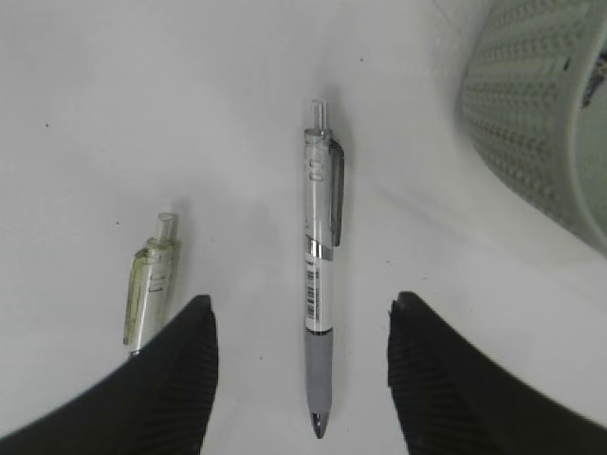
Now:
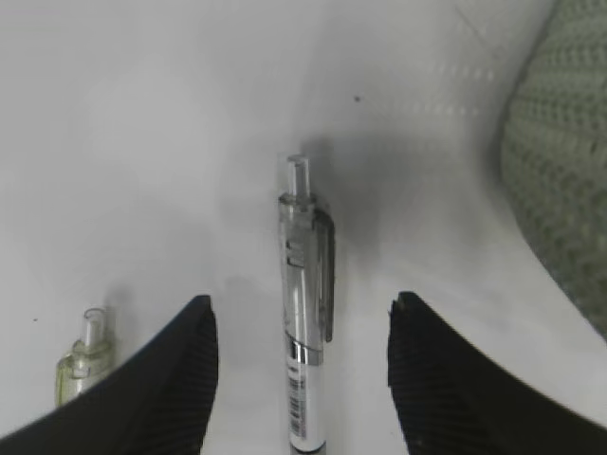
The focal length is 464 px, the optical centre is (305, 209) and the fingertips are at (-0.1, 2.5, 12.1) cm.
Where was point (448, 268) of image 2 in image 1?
[426, 188]
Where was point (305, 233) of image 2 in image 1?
[324, 155]
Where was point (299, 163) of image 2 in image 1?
[319, 103]
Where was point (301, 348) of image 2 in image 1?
[316, 244]
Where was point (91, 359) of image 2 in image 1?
[161, 249]
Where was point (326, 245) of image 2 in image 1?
[338, 167]
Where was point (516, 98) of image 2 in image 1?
[473, 63]
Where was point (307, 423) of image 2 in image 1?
[320, 308]
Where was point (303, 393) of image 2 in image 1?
[318, 282]
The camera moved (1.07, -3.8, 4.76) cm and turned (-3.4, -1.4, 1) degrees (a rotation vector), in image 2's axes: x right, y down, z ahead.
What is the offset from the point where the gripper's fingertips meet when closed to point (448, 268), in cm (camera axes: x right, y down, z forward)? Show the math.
Same point in image 1: (426, 188)
Lens distortion: small
Corrected for the turn = (426, 188) rotated by (3.4, 1.4, -1) degrees = (438, 158)
Shift in y = 158 - 268 = -110 px
Pixels from centre = 158 - 209 = -51 px
Depth = (focal length * move down - pixels from centre * move ahead) / shift = (464 * (-3.8) - (-51) * 4.76) / (-110) = (-1763.2 - (-242.76)) / (-110) = -1520.44 / (-110) = 13.8 cm
Right of the camera = (x - centre x) * depth / focal length = (448 - 305) * 13.8 / 464 = 4.3 cm
Down from the camera = (y - centre y) * depth / focal length = (268 - 209) * 13.8 / 464 = 1.8 cm
Offset = (right, down, depth) - fingertips = (4.3, 1.8, 13.8) - (-0.1, 2.5, 12.1) = (4.4, -0.7, 1.7) cm
If I closed now, would that point be between the fingertips? no
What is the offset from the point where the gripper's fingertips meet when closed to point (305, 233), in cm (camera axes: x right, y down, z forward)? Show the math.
Same point in image 1: (324, 155)
Lens distortion: small
Corrected for the turn = (324, 155) rotated by (3.4, 1.4, -1) degrees = (334, 126)
Shift in y = 126 - 233 = -107 px
Pixels from centre = 126 - 209 = -83 px
Depth = (focal length * move down - pixels from centre * move ahead) / shift = (464 * (-3.8) - (-83) * 4.76) / (-107) = (-1763.2 - (-395.08)) / (-107) = -1368.12 / (-107) = 12.8 cm
Right of the camera = (x - centre x) * depth / focal length = (305 - 305) * 12.8 / 464 = 0.0 cm
Down from the camera = (y - centre y) * depth / focal length = (233 - 209) * 12.8 / 464 = 0.7 cm
Offset = (right, down, depth) - fingertips = (0.0, 0.7, 12.8) - (-0.1, 2.5, 12.1) = (0.1, -1.8, 0.7) cm
If I closed now, would that point be between the fingertips? maybe
